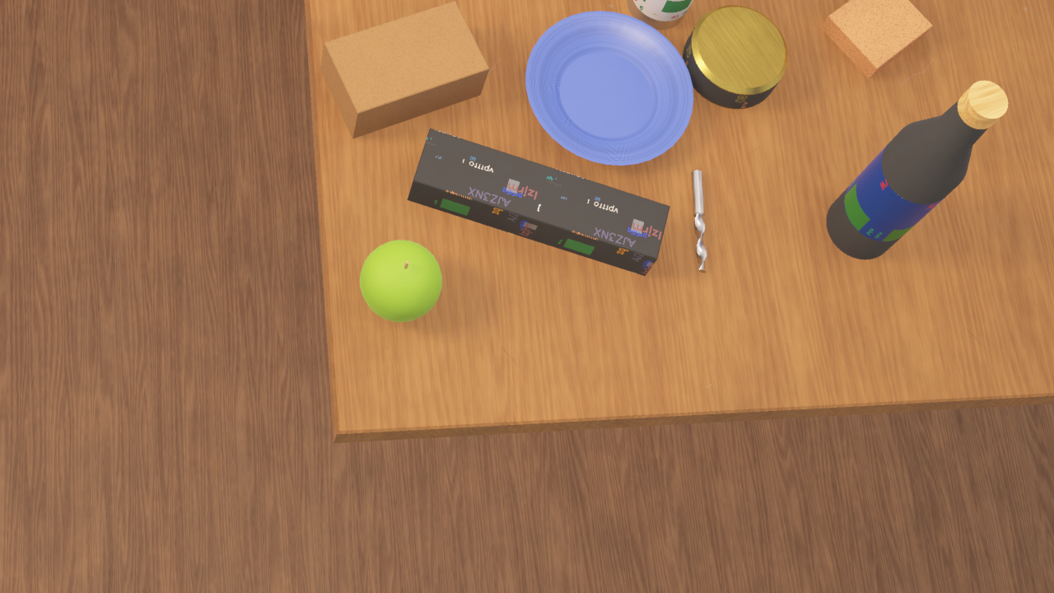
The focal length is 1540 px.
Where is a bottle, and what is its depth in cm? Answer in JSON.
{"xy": [912, 175], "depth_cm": 115.1}
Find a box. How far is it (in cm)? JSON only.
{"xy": [538, 203], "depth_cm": 120.1}
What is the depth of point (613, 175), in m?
1.266
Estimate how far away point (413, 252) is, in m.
1.149
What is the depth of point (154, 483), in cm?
200.7
